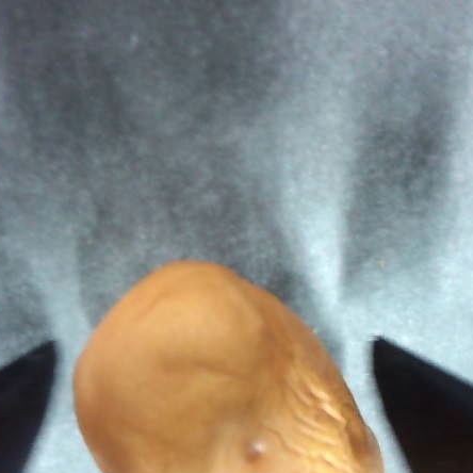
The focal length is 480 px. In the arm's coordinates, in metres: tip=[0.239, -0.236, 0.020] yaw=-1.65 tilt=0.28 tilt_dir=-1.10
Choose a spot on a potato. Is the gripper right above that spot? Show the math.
Potato: at (223, 400)
Where the gripper would land: (214, 354)
Gap right in the picture ≈ -0.008 m
Gap up in the picture ≈ 0.007 m (measured parallel to the ground, though from here the point appears below the landing spot)
Picture right, in the arm's axes = (cos(yaw), sin(yaw)) = (cos(-1.65), sin(-1.65)) = (-0.079, -0.997)
Picture up, in the arm's axes = (-sin(yaw), cos(yaw)) = (0.997, -0.079)
Move = gap right × picture right + gap up × picture up = -0.008 × (-0.079, -0.997) + 0.007 × (0.997, -0.079) = (0.008, 0.007) m
Target = tip + move = (0.239, -0.236) + (0.008, 0.007) = (0.247, -0.229) m
Distance to move = √(0.008² + 0.007²) = 0.011 m
Lined up (within 0.02 m)? 0.011 < 0.02, so yes
